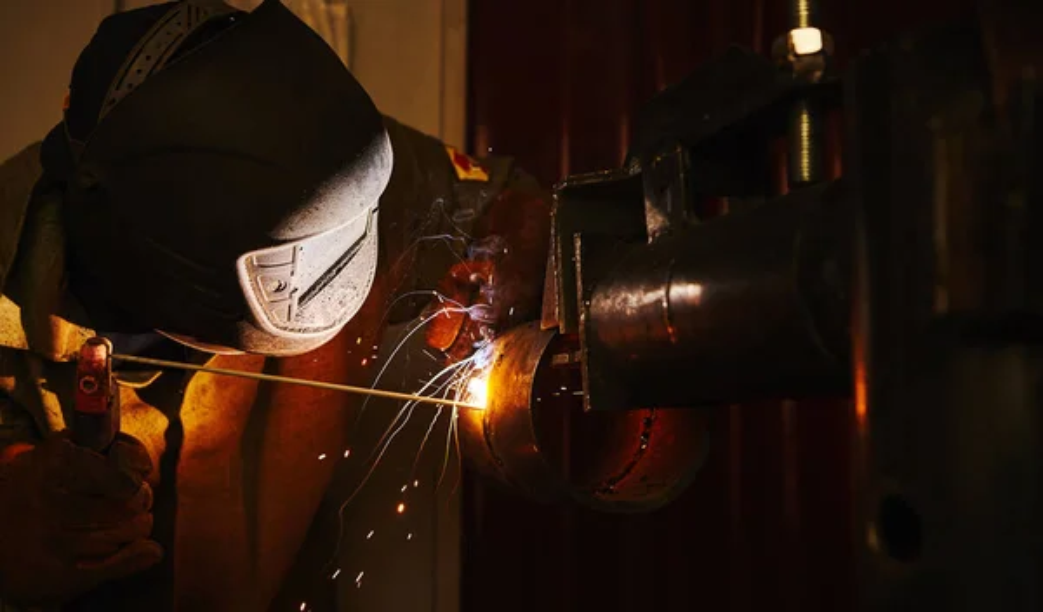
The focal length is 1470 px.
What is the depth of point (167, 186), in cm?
118.3
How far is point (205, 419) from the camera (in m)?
1.456
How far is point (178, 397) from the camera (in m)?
1.446
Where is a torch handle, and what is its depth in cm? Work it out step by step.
Position in the image: (96, 397)
Endpoints: (96, 338), (96, 451)
Size in pixels = 451 - 338 = 113 px
Physical size: about 10.0 cm
Distance from the camera = focal length * physical size / size in pixels = 1470 * 10.0 / 113 = 130.1 cm
